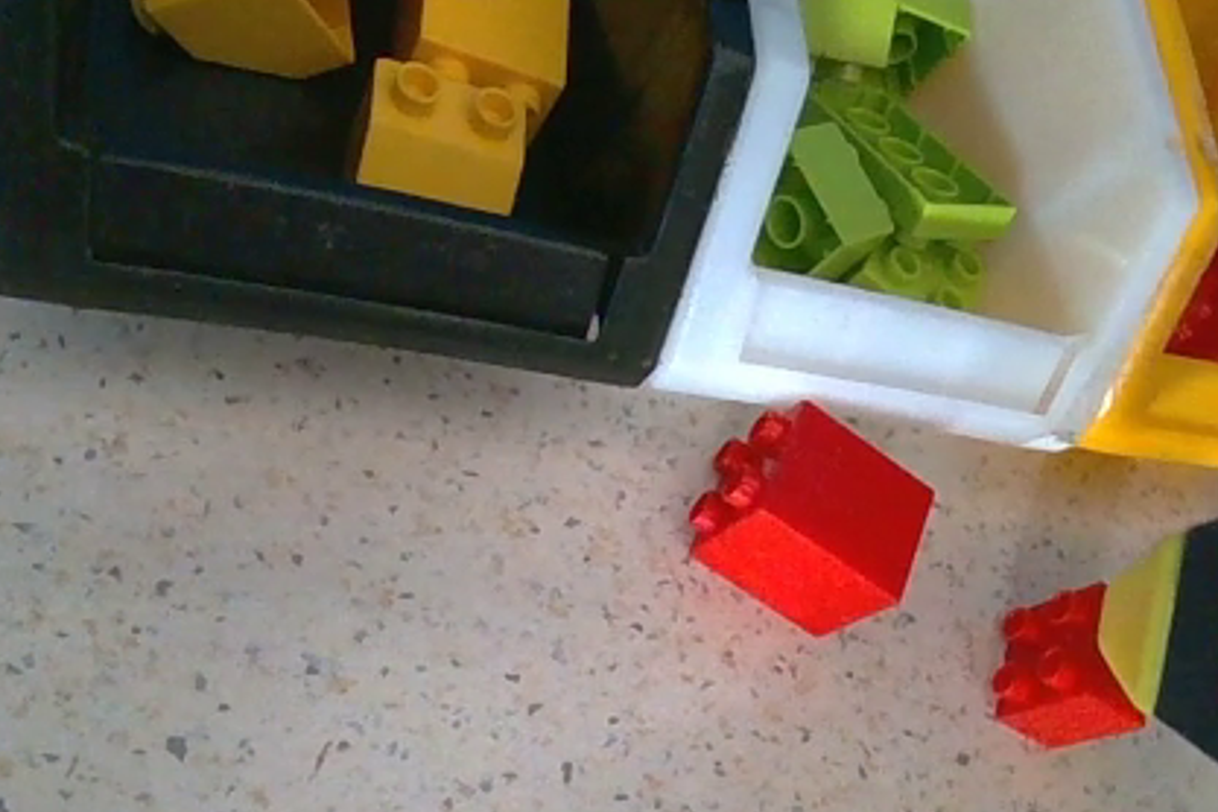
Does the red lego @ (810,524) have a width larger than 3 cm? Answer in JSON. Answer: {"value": true}
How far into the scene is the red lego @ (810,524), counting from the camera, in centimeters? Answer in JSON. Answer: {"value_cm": 23.9}
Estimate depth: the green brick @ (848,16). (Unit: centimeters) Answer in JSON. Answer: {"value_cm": 29.5}
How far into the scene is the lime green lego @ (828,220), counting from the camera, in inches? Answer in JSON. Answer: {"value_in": 10.6}
